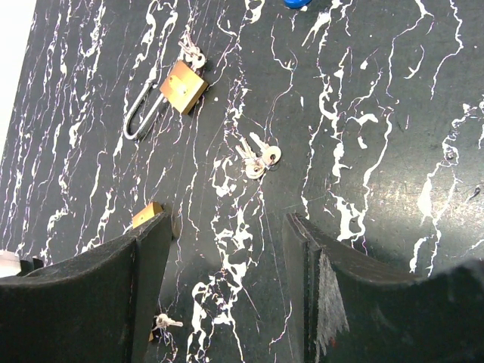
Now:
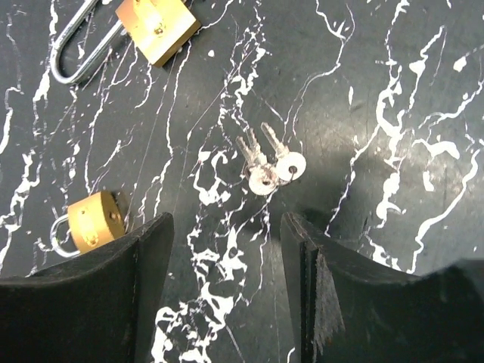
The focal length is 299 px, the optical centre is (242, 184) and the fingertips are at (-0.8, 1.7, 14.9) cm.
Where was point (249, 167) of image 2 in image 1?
[245, 161]
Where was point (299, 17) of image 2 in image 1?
[264, 65]
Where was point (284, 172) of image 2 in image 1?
[267, 159]
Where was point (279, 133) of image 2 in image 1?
[262, 136]
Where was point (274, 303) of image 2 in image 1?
[274, 259]
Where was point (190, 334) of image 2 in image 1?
[218, 301]
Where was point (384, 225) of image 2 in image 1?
[340, 181]
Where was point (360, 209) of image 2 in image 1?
[321, 174]
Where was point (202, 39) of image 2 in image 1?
[210, 92]
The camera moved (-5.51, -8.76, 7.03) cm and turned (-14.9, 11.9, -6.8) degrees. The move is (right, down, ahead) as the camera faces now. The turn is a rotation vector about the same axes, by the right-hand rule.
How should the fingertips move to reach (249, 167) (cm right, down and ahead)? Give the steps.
Same point in image 1: (245, 161)
Lens distortion: small
Corrected for the turn = (245, 161) rotated by (14.9, -11.9, 6.8) degrees = (188, 75)
Parallax in y = 75 − 167 = -92 px
Pixels from centre = 75 − 184 = -109 px
Depth = (focal length × move down − pixels from centre × move ahead) ÷ parallax = (299 × (-8.76) − (-109) × 7.03) ÷ (-92) = (-2619.24 − (-766.27)) ÷ (-92) = -1852.97 ÷ (-92) = 20.1 cm
Right of the camera = (x − centre x) × depth ÷ focal length = (249 − 242) × 20.1 ÷ 299 = 0.5 cm
Down from the camera = (y − centre y) × depth ÷ focal length = (167 − 184) × 20.1 ÷ 299 = -1.1 cm
From the fingertips = (right, down, depth) − fingertips = (0.5, -1.1, 20.1) − (-0.8, 1.7, 14.9) = (1.3, -2.8, 5.2) cm
Between the fingers? no
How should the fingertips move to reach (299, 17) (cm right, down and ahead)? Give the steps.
Same point in image 1: (264, 65)
Lens distortion: small
Corrected for the turn = (264, 65) rotated by (14.9, -11.9, 6.8) degrees = (221, -38)
Parallax in x = 221 − 299 = -78 px
Pixels from centre = 221 − 242 = -21 px
Depth = (focal length × move right − pixels from centre × move ahead) ÷ parallax = (299 × (-5.51) − (-21) × 7.03) ÷ (-78) = (-1647.49 − (-147.63)) ÷ (-78) = -1499.86 ÷ (-78) = 19.2 cm
Right of the camera = (x − centre x) × depth ÷ focal length = (299 − 242) × 19.2 ÷ 299 = 3.7 cm
Down from the camera = (y − centre y) × depth ÷ focal length = (17 − 184) × 19.2 ÷ 299 = -10.7 cm
From the fingertips = (right, down, depth) − fingertips = (3.7, -10.7, 19.2) − (-0.8, 1.7, 14.9) = (4.5, -12.4, 4.3) cm
Between the fingers? no
